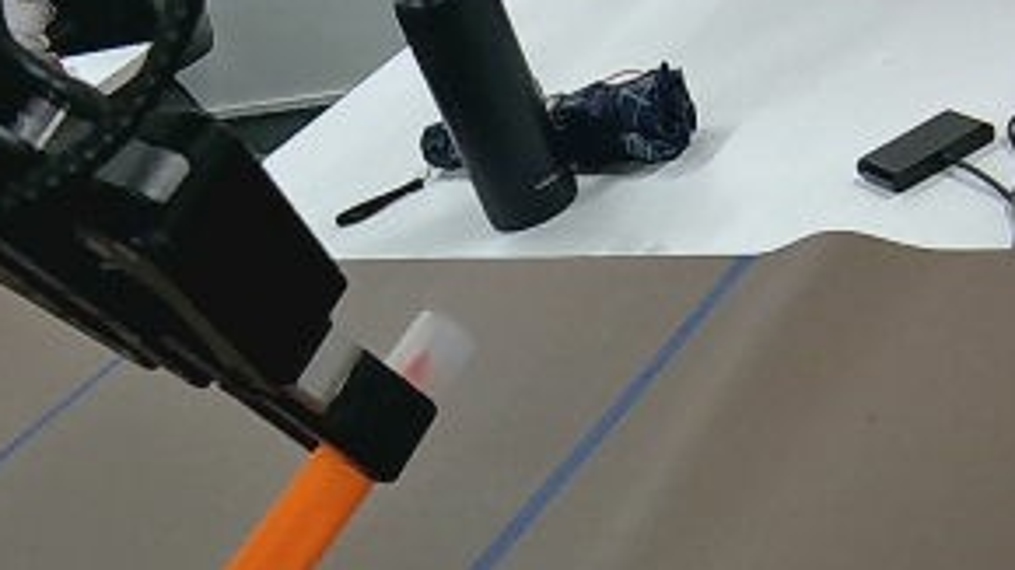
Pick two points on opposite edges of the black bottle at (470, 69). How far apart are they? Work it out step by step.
Physical span ~ 6.8 cm
Endpoints: (432, 87), (521, 46)
Span in the image = sqrt((521 - 432)**2 + (87 - 46)**2) = 98 px
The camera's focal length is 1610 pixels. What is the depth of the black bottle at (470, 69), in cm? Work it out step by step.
Distance from the camera = focal length * physical span / span in the image = 1610 * 6.8 / 98 = 111.7 cm
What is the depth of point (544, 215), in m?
1.16
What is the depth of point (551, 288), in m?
0.82
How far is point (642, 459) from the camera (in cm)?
66.2
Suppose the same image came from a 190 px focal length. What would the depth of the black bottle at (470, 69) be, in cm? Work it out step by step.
Distance from the camera = focal length * physical span / span in the image = 190 * 6.8 / 98 = 13.2 cm
